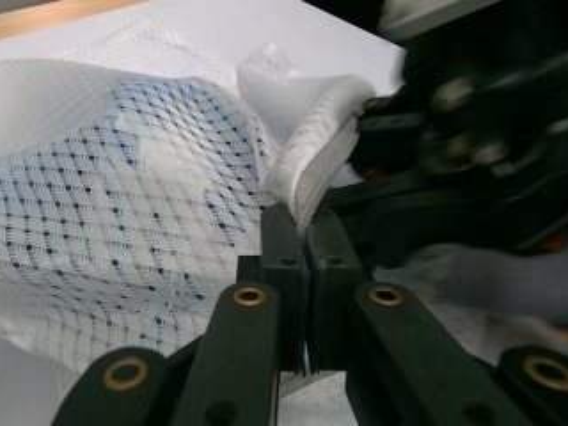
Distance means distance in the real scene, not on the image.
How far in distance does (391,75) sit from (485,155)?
288mm

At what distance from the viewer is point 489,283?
0.099m

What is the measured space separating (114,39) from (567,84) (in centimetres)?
34.7

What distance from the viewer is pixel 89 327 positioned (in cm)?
13.5

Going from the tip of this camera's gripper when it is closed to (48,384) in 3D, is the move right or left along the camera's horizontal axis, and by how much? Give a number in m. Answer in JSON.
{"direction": "left", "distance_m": 0.099}

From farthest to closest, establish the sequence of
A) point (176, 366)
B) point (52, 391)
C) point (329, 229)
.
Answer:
point (52, 391) → point (329, 229) → point (176, 366)

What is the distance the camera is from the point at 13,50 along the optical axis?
30.0 cm

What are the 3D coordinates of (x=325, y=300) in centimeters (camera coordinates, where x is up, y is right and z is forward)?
(-1.7, 0.8, 7.6)

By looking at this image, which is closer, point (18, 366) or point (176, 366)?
point (176, 366)

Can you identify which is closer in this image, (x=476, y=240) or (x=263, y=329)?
(x=263, y=329)

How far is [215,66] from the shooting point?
323 millimetres

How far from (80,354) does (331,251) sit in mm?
105

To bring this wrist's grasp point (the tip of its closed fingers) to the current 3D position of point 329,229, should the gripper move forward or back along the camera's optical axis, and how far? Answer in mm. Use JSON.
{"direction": "back", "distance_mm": 21}

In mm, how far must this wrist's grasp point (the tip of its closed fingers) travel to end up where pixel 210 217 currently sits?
35

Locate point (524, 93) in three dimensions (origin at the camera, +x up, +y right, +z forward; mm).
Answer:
(25, 50, 84)

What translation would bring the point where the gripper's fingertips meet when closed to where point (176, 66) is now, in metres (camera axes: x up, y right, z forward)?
(0.129, -0.092, 0.201)

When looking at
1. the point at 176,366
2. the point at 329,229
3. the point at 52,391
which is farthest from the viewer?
the point at 52,391

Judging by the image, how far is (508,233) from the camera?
0.098m

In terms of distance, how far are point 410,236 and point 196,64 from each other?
0.901 ft

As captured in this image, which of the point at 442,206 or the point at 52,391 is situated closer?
the point at 442,206

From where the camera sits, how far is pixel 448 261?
10.5 centimetres

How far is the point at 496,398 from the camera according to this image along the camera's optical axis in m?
0.050

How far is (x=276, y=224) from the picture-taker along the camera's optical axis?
0.313 ft

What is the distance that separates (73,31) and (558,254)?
39.1cm

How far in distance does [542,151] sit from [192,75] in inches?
10.85

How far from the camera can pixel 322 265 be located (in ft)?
0.249

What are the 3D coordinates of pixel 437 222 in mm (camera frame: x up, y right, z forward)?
(-3, 39, 102)
